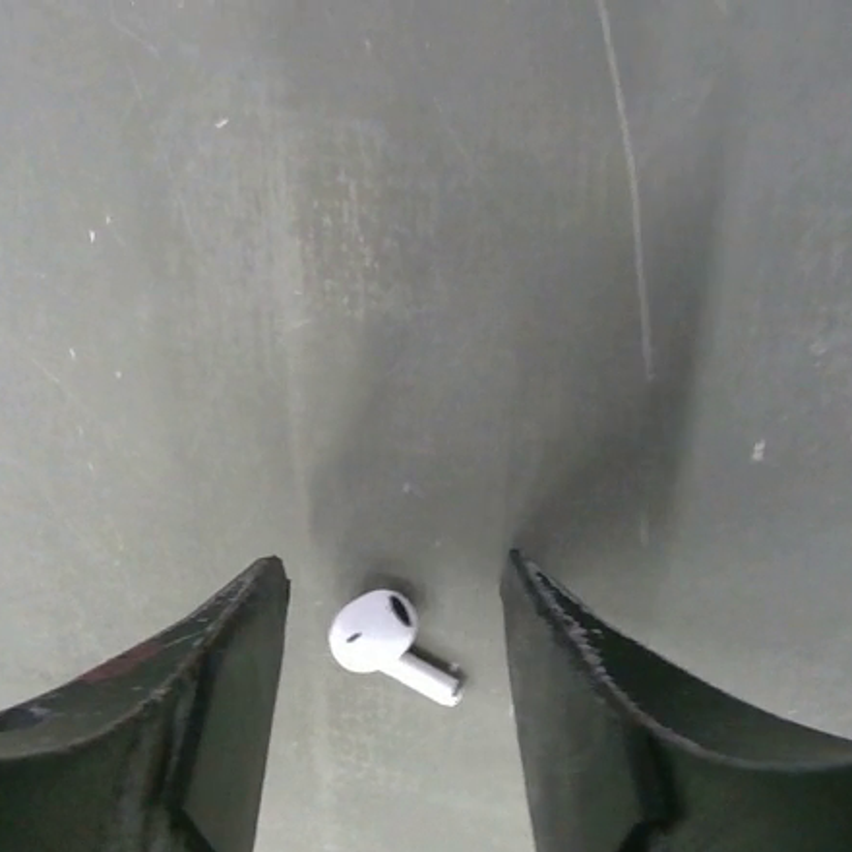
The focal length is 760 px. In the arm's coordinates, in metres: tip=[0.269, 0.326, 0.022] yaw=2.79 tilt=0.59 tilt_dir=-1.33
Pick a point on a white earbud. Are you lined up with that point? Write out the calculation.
White earbud: pixel (374, 628)
Going straight down, the gripper lands at: (413, 552)
Gap right in the image: about -0.005 m
Gap up in the image: about -0.015 m
Image right, in the arm's axes = (cos(yaw), sin(yaw)) = (cos(2.79), sin(2.79)) = (-0.939, 0.344)
Image up, in the arm's axes = (-sin(yaw), cos(yaw)) = (-0.344, -0.939)
Move = gap right * image right + gap up * image up = -0.005 * (-0.939, 0.344) + (-0.015) * (-0.344, -0.939) = (0.010, 0.012) m
Target = tip + move = (0.269, 0.326) + (0.010, 0.012) = (0.279, 0.338) m
Length of the move = sqrt(0.010^2 + 0.012^2) = 0.016 m
Lined up (within 0.02 m)? 0.016 < 0.02, so yes
